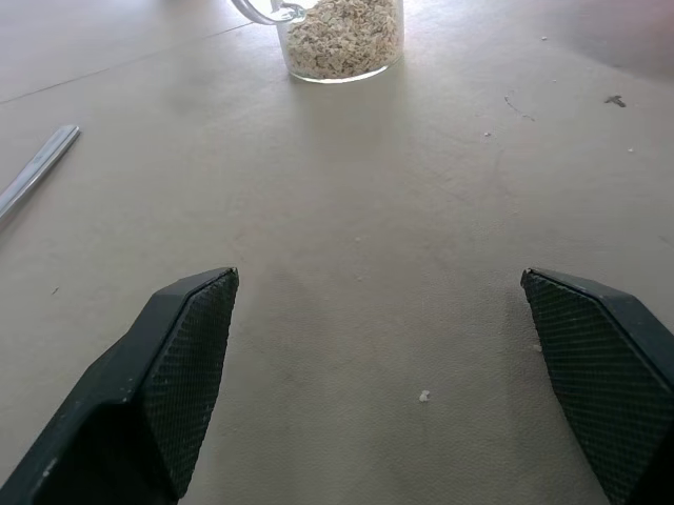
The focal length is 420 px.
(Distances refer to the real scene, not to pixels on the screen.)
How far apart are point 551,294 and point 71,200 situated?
164 mm

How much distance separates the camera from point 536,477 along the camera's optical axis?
0.258ft

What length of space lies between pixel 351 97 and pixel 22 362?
15.0cm

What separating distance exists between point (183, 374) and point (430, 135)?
0.119m

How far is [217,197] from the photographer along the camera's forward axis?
5.72 inches

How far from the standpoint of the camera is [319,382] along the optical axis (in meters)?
0.096

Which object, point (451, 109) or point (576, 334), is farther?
point (451, 109)

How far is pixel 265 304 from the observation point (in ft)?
0.366

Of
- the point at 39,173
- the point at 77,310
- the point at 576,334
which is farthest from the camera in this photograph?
the point at 39,173

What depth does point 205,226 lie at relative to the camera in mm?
136

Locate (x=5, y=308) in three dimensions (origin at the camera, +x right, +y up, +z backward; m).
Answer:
(-0.100, -0.015, -0.122)

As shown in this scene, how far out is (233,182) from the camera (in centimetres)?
15.0

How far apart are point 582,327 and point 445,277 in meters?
0.038

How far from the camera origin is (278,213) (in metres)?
0.136

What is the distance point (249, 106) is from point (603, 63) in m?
0.148

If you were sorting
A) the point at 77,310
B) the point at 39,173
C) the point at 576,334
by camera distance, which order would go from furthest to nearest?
the point at 39,173 → the point at 77,310 → the point at 576,334

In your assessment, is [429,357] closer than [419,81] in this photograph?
Yes

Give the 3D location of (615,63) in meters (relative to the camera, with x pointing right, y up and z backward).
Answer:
(0.110, 0.077, -0.163)

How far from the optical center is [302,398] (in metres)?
0.094

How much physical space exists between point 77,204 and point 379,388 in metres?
0.132

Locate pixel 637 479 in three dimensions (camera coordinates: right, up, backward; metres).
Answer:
(0.046, -0.034, -0.064)

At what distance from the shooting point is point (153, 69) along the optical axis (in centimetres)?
22.6
